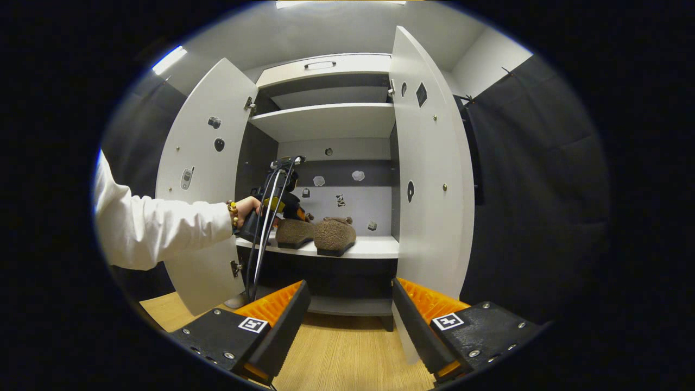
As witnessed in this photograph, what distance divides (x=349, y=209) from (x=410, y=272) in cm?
44.8

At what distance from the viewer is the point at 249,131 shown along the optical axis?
1.624 feet

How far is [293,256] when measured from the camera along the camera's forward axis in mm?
687

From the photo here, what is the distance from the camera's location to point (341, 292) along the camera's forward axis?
19.76 inches

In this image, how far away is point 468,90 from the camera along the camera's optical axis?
104.9 centimetres

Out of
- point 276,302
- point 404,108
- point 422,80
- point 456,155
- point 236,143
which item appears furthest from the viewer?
point 236,143

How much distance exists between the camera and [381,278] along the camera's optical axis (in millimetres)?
612

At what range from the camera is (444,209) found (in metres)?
0.182

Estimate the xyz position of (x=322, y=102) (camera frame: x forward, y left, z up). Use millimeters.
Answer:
(643, 113, 479)

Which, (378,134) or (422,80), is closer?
(422,80)

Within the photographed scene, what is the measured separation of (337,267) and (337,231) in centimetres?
37.2

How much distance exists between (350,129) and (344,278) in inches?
25.88

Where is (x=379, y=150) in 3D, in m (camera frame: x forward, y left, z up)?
(0.704, -0.133, 0.237)

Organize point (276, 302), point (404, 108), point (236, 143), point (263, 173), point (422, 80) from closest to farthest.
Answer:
point (276, 302) → point (422, 80) → point (404, 108) → point (236, 143) → point (263, 173)

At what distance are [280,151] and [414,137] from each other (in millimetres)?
641

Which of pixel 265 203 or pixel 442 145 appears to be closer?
pixel 442 145

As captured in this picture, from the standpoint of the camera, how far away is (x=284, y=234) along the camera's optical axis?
42.6cm

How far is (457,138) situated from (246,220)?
0.410 meters

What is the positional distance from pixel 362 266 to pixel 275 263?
0.388m

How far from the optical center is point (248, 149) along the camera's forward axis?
1.666 ft

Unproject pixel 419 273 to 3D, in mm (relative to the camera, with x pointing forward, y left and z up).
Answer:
(242, -115, -136)

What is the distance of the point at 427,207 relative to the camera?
0.778ft

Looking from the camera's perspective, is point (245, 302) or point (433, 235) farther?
point (245, 302)
